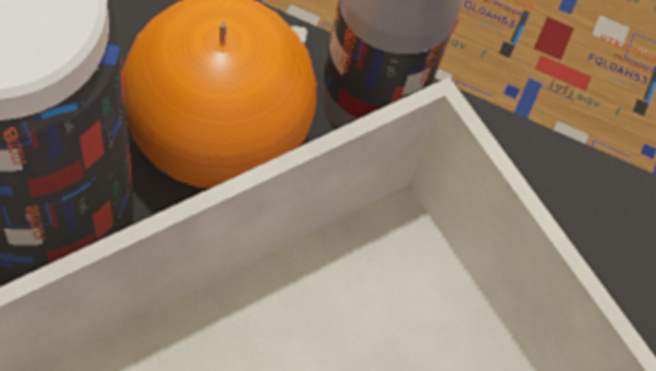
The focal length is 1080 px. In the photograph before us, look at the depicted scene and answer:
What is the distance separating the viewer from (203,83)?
0.396m

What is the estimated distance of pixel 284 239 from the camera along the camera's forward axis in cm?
43.2

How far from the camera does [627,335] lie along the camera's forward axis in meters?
0.362

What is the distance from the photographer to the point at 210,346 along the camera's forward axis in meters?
0.418

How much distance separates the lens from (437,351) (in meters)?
0.428

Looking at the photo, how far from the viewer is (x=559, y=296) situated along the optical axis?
387 mm

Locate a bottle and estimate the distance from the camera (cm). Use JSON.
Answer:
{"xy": [395, 10], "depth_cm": 39.8}

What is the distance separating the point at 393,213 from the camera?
454mm

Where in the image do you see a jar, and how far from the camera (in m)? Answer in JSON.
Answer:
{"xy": [11, 91], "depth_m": 0.300}

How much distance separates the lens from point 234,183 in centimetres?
37.1
